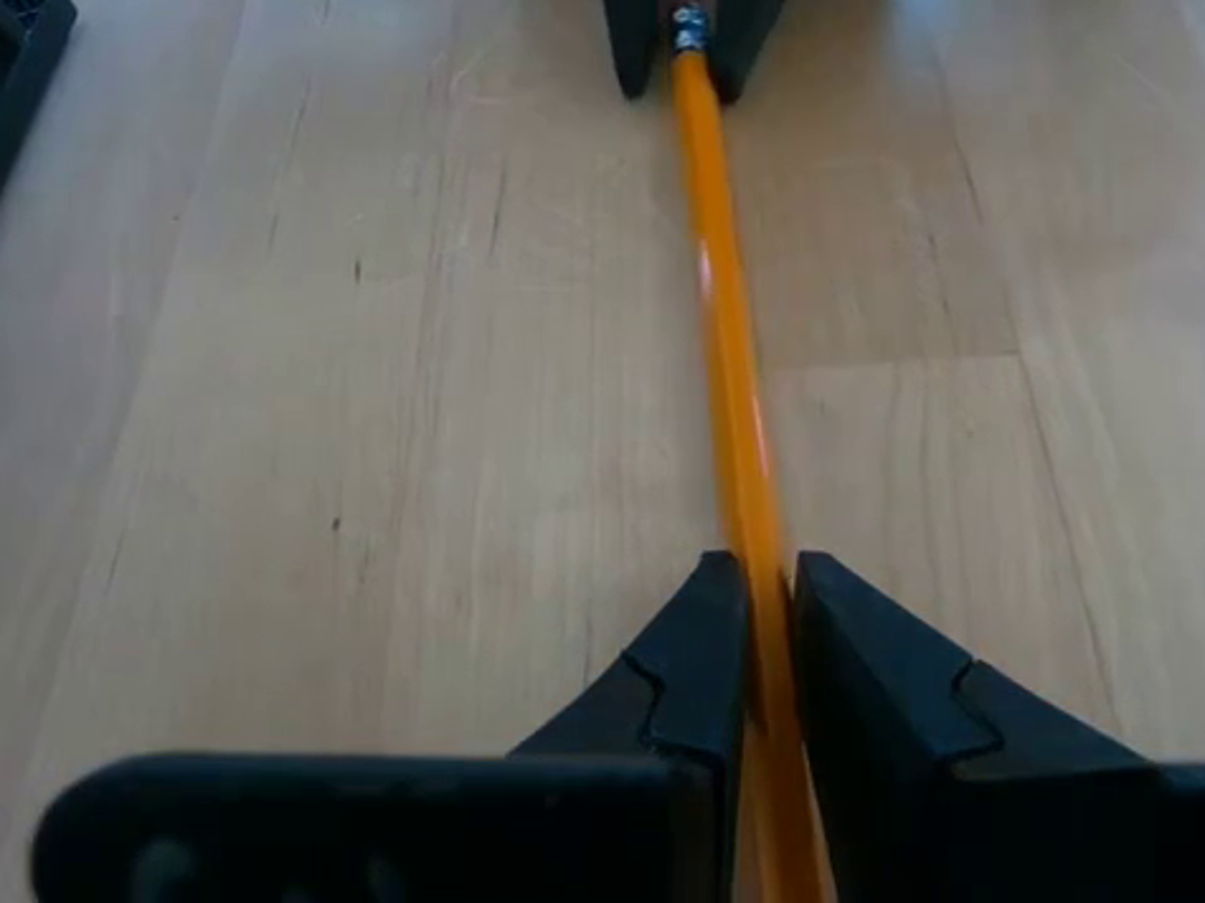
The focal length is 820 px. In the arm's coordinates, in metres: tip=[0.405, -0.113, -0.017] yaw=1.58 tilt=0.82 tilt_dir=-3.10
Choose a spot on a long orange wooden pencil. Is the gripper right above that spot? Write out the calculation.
Long orange wooden pencil: pixel (726, 371)
Where the gripper would land: (750, 599)
Offset right in the image ≈ -0.003 m
Offset up in the image ≈ 0.027 m
Image right, in the arm's axes = (cos(yaw), sin(yaw)) = (cos(1.58), sin(1.58)) = (-0.009, 1.000)
Image up, in the arm's axes = (-sin(yaw), cos(yaw)) = (-1.000, -0.009)
Move = offset right × image right + offset up × image up = -0.003 × (-0.009, 1.000) + 0.027 × (-1.000, -0.009) = (-0.027, -0.003) m
Goal = tip + move = (0.405, -0.113) + (-0.027, -0.003) = (0.378, -0.116) m
Distance to move = √((-0.027)² + (-0.003)²) = 0.027 m
Lined up (within 0.02 m)? 0.027 ≥ 0.02, so no
